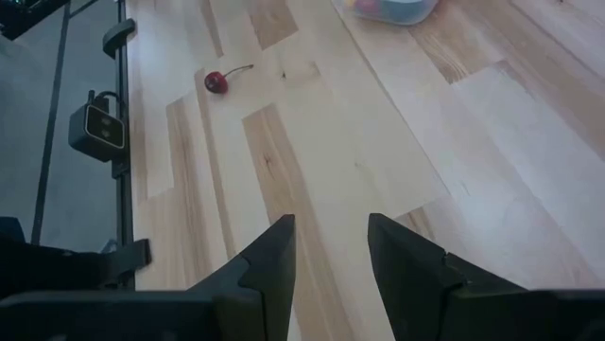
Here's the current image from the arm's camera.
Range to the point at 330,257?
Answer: The point at 330,257 sits about 0.225m away.
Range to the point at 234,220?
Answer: The point at 234,220 sits about 0.266m away.
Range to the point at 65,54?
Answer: The point at 65,54 sits about 2.319m away.
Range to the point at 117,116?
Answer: The point at 117,116 sits about 0.383m away.
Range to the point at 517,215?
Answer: The point at 517,215 sits about 0.194m away.
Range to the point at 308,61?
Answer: The point at 308,61 sits about 0.307m away.
